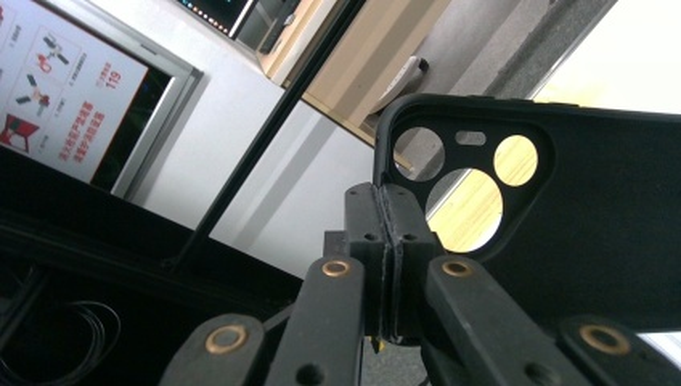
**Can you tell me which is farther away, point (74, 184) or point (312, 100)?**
Point (312, 100) is deeper.

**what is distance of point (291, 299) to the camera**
That's 1.38 metres.

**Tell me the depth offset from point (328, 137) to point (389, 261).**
I'd say -1.30 metres.

